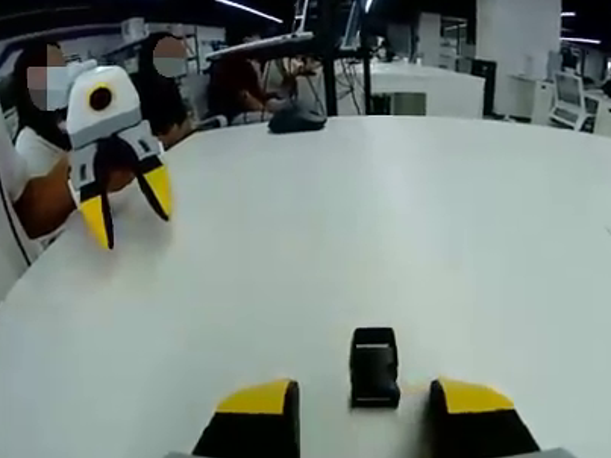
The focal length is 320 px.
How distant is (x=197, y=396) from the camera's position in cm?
12.8

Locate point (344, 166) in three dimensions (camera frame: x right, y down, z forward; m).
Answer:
(0.043, -0.070, 0.350)

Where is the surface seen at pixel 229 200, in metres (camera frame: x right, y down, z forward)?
(-0.075, -0.028, 0.308)

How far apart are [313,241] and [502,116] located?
15.088ft

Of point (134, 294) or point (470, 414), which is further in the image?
point (134, 294)

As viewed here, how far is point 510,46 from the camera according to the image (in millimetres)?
3189

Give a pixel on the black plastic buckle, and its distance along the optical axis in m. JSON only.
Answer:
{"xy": [373, 367], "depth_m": 0.117}

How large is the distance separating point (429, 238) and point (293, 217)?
0.359 feet

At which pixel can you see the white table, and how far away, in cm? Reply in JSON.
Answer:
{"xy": [520, 249], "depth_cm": 18.1}

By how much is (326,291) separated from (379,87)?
194.9 centimetres

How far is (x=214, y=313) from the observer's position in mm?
175

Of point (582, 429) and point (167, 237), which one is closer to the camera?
point (582, 429)

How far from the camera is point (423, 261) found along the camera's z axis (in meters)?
0.188

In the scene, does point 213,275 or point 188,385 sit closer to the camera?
point 188,385

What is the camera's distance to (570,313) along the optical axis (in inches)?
4.94

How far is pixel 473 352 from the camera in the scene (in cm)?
12.4

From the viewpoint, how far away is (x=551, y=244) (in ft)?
0.590

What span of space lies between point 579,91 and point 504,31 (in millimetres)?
1983

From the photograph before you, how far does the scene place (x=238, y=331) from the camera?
0.161 metres
